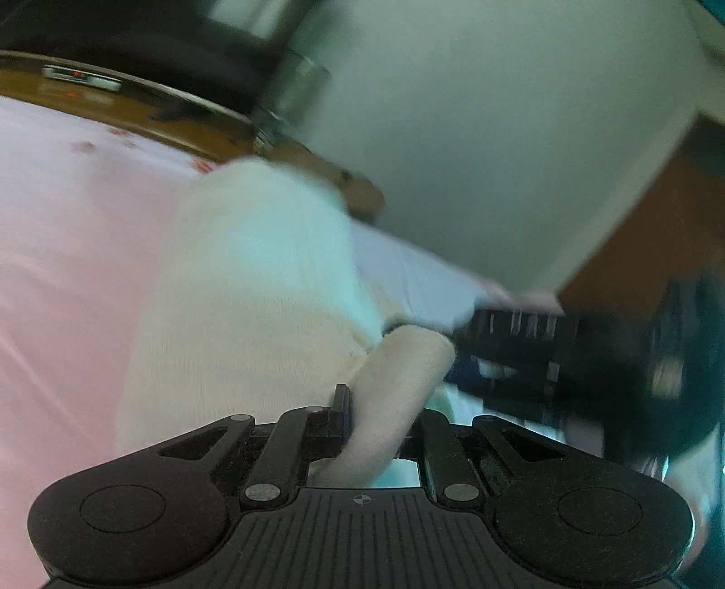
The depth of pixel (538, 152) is 117 centimeters.
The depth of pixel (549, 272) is 166 centimeters.
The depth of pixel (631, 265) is 127 centimeters.
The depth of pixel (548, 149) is 117 centimeters.
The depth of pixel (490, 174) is 122 centimeters.
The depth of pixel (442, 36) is 82 centimeters.
